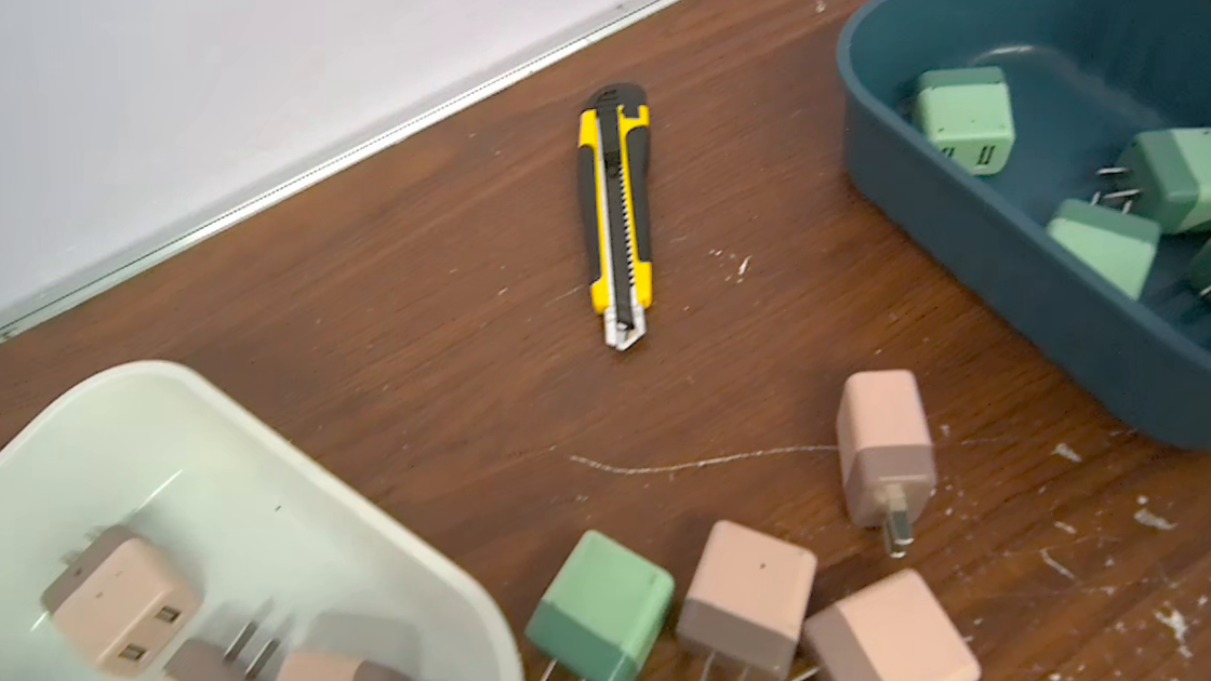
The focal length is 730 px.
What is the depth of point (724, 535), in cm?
27.4
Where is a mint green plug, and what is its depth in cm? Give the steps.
Pixel: (598, 617)
Edges: (552, 583), (653, 643)
Size in pixels = √((653 - 552)² + (643 - 583)²) = 117 px
Actual size ≈ 4.2 cm
Depth = focal length · actual size / size in pixels = 730 · 4.2 / 117 = 26.2 cm
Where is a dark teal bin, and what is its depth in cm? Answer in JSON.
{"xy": [1125, 40], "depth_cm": 36.1}
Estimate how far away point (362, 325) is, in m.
0.383
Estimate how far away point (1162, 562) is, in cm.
27.4
